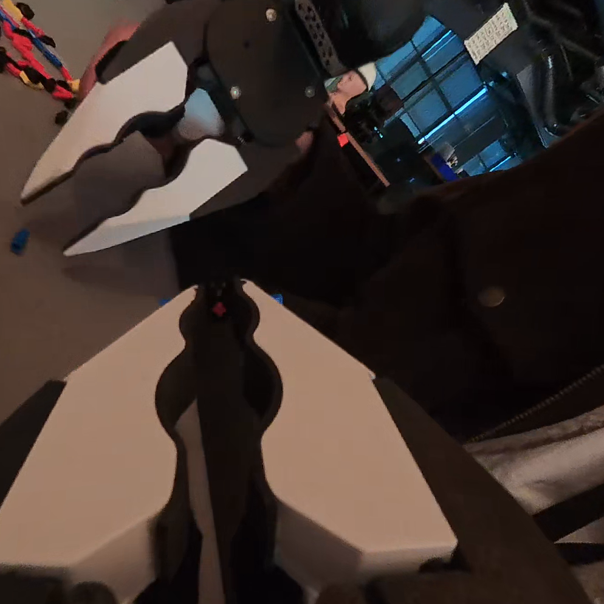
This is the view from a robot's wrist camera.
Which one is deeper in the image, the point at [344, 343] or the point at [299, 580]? point at [344, 343]
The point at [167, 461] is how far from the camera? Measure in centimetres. 7.4
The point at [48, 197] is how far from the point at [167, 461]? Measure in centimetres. 23.8
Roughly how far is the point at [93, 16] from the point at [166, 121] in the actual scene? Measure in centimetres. 37.7
